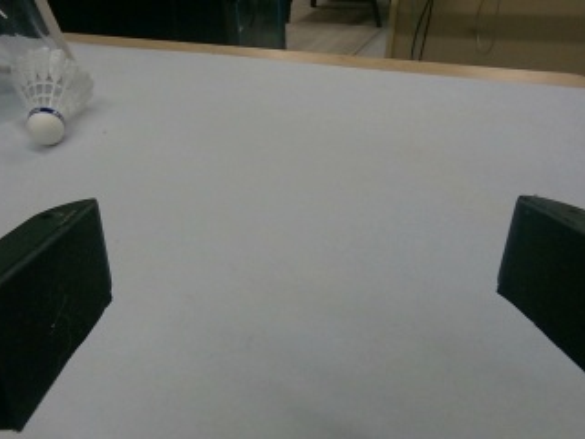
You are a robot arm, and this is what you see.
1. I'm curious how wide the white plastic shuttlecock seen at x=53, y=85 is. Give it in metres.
0.061 m
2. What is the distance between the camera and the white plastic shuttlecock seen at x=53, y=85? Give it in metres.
0.326 m
